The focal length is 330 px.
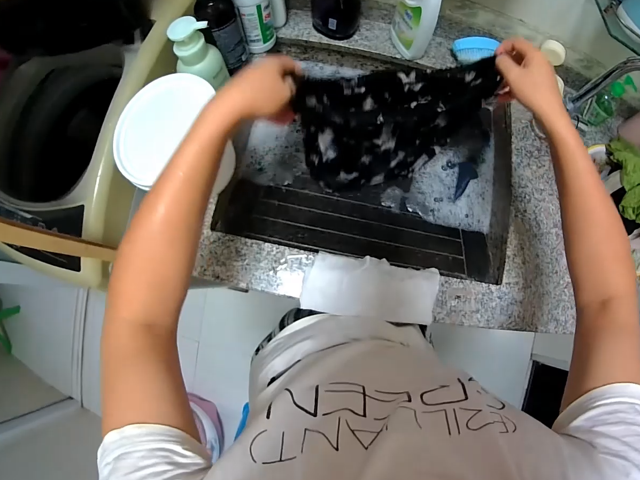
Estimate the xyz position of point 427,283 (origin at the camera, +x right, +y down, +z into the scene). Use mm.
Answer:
(167, 70, 493)

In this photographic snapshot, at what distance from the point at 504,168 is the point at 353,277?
36.4 centimetres

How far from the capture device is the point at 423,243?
56.9 cm

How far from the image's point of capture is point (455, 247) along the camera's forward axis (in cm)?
56.9

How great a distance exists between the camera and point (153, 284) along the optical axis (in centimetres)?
24.2

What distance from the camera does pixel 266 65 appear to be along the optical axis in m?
0.285

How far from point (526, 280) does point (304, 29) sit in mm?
644

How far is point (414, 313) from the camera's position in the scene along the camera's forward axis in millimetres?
484

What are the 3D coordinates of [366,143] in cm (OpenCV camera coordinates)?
(6.6, -13.9, 46.0)

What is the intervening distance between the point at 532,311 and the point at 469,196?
26.0cm

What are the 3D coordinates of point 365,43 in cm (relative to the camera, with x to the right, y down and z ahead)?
(8.1, -38.4, 55.8)

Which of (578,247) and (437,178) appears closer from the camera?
(578,247)

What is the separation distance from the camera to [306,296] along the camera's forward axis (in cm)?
49.1

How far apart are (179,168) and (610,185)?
0.700 metres

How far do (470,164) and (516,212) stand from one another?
15.5 cm

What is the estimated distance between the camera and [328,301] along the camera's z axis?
1.603ft

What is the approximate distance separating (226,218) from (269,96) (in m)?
0.338

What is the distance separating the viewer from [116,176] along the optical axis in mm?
406

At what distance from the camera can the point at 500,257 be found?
530mm
